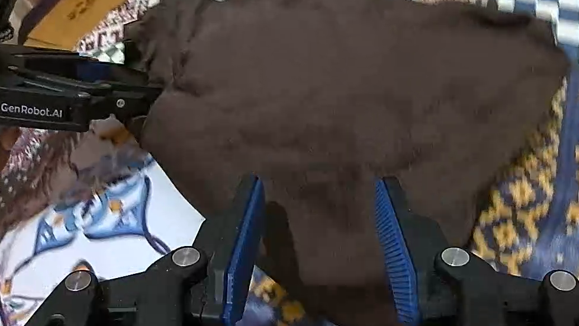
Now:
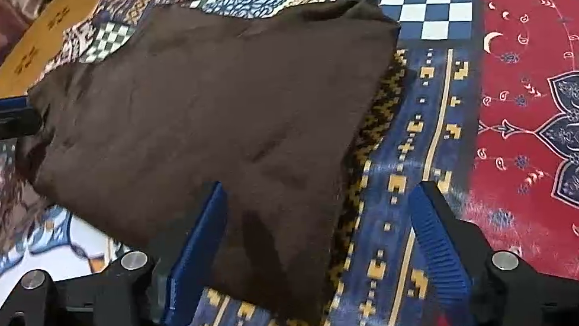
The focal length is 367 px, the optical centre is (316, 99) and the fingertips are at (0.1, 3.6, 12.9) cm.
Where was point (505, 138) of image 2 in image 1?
out of view
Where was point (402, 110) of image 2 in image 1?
[566, 133]
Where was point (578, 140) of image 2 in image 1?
out of view
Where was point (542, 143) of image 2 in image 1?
out of view
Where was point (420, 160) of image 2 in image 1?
out of view
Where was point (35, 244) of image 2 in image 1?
[93, 226]
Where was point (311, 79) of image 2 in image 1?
[488, 84]
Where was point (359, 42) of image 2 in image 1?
[538, 58]
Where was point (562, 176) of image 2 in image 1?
out of view
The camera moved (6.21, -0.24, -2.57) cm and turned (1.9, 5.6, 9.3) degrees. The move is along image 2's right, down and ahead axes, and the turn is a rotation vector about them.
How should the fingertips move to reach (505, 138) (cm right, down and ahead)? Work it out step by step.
Same point in image 1: out of view, so can't triangulate
Depth by eye: about 14.4 cm
Right of the camera: about 8.2 cm
Down from the camera: about 1.7 cm
From the fingertips = (right, down, depth) - fingertips = (8.2, 1.7, 14.4) - (0.1, 3.6, 12.9) = (8.1, -1.9, 1.5) cm
Between the fingers? no
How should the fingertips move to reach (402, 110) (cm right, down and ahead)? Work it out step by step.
Same point in image 1: (566, 133)
Lens distortion: too large to triangulate
Depth by eye: about 17.7 cm
Right of the camera = (x - centre x) * depth / focal length = (402 - 316) * 17.7 / 367 = 4.1 cm
Down from the camera = (y - centre y) * depth / focal length = (110 - 99) * 17.7 / 367 = 0.5 cm
From the fingertips = (right, down, depth) - fingertips = (4.1, 0.5, 17.7) - (0.1, 3.6, 12.9) = (4.0, -3.1, 4.8) cm
Between the fingers? no
